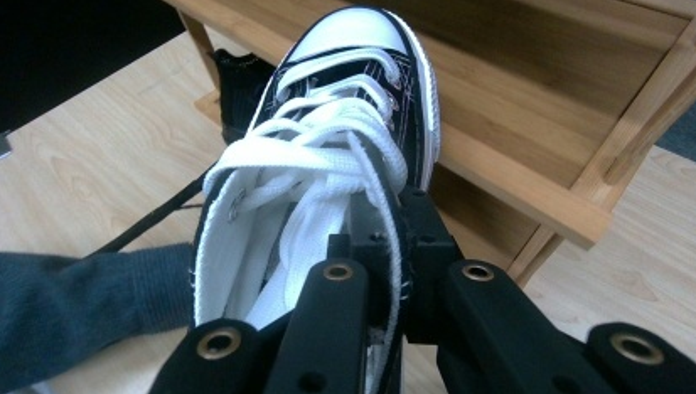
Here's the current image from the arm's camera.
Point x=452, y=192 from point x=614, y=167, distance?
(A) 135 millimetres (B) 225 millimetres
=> B
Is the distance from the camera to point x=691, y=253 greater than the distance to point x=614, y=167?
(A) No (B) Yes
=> B
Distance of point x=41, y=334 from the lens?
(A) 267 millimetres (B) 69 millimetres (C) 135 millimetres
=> A
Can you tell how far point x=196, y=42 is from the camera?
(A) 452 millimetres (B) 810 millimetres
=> A
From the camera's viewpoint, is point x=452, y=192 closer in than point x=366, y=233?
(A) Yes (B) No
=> B
